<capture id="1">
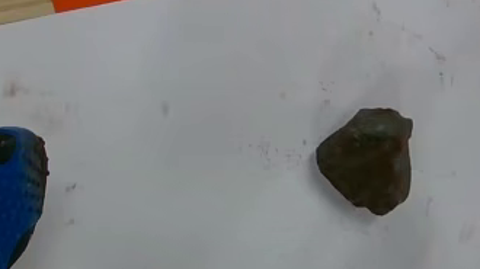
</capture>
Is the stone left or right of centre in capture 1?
right
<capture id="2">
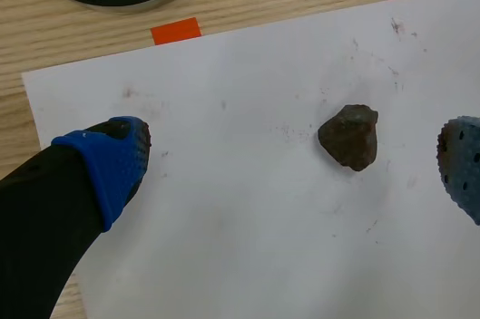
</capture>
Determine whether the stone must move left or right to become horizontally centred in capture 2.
left
